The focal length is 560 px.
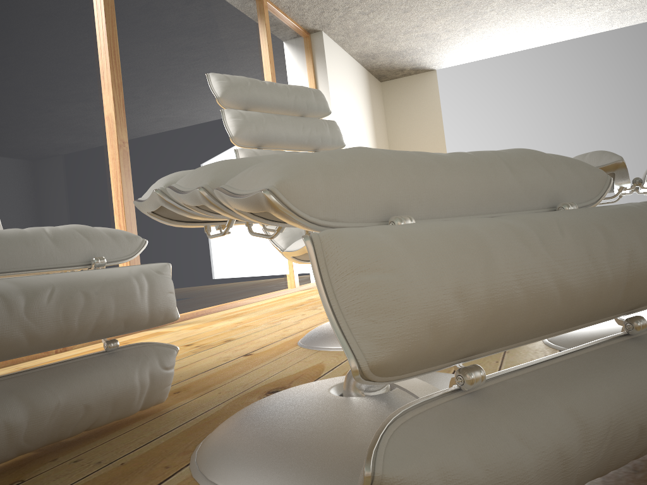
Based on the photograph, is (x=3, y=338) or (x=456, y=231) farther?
(x=3, y=338)

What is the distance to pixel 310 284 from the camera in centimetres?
477

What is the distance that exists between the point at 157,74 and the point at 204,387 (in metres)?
2.33

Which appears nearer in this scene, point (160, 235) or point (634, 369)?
point (634, 369)

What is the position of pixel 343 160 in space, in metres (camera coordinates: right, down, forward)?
(0.02, -0.07, 0.57)

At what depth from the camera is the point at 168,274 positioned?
44.6 inches

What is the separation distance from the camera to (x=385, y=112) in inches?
292

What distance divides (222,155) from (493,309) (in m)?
3.41

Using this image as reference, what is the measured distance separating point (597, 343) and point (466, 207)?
0.21 meters

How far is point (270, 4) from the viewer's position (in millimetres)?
4727

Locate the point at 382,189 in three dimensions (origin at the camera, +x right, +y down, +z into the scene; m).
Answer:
(0.06, -0.04, 0.58)

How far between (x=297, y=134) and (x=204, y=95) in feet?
5.73

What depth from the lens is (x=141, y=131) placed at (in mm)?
2995

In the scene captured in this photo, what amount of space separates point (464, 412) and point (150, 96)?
2.96 m

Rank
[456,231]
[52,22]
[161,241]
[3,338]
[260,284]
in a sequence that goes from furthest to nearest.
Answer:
[260,284] → [161,241] → [52,22] → [3,338] → [456,231]

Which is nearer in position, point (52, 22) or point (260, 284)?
point (52, 22)

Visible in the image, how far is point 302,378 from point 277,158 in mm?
843

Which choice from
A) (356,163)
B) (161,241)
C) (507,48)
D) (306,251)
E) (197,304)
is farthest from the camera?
(507,48)

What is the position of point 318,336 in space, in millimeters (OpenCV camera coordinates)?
(-15, 341, 1715)

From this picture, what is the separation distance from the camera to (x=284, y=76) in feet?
15.9

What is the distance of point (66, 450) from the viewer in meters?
0.95

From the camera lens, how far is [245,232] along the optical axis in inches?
153

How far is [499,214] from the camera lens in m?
0.67
